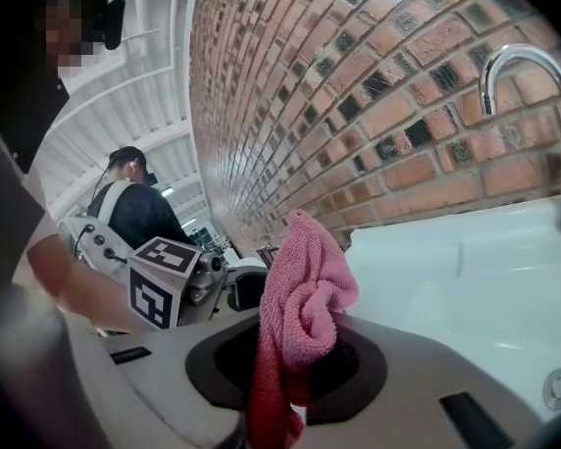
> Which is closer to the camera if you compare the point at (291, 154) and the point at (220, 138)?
The point at (291, 154)
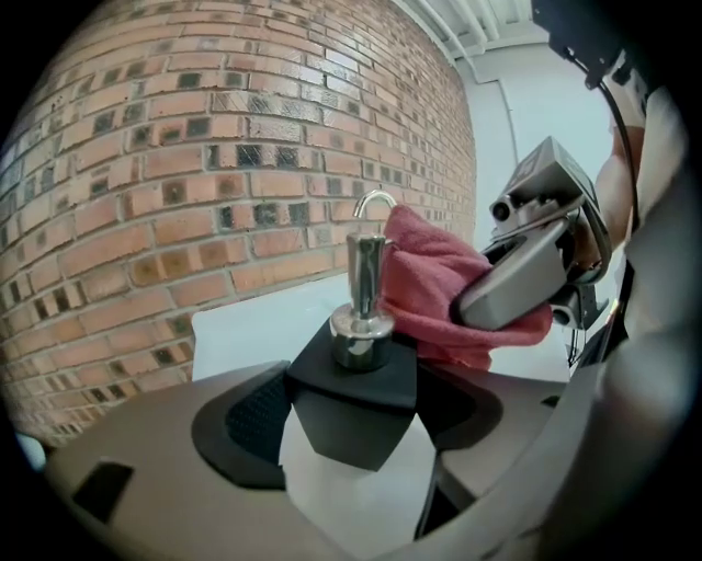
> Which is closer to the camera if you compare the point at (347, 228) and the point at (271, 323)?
The point at (271, 323)
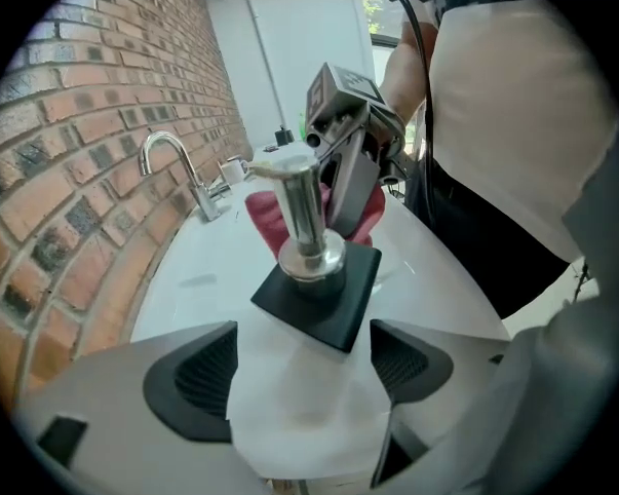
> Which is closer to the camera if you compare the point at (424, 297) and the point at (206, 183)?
The point at (424, 297)
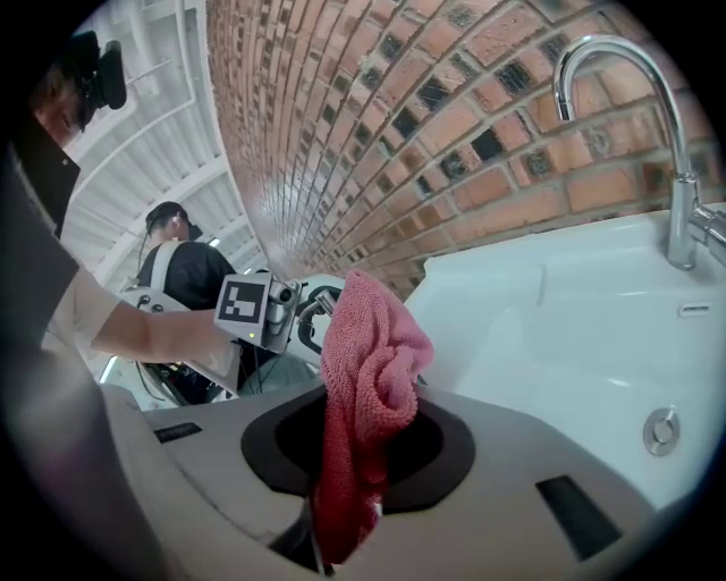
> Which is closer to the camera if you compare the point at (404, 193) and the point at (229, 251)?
The point at (404, 193)
